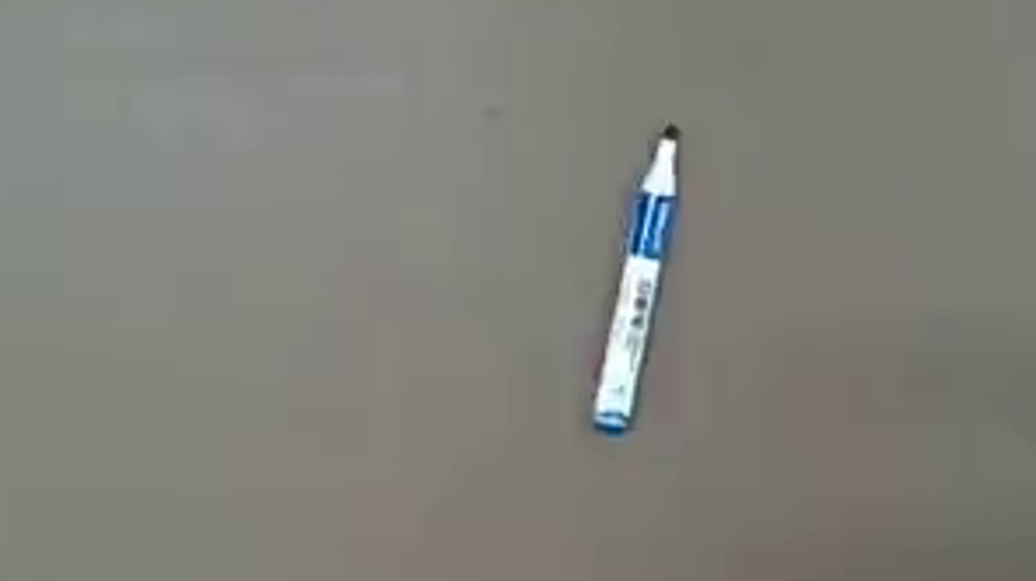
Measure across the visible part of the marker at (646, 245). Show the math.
True size ≈ 13.6 cm
Opposite edges: (609, 433), (670, 127)
Apparent size = √((670 - 609)² + (433 - 127)²) = 312 px
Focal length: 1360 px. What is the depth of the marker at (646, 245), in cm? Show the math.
Distance = focal length × true size / apparent size = 1360 × 13.6 / 312 = 59.3 cm
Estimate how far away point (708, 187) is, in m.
0.60
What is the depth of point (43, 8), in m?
0.60
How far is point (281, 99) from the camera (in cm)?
59.9
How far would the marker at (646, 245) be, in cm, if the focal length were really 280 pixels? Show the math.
Distance = focal length × true size / apparent size = 280 × 13.6 / 312 = 12.2 cm
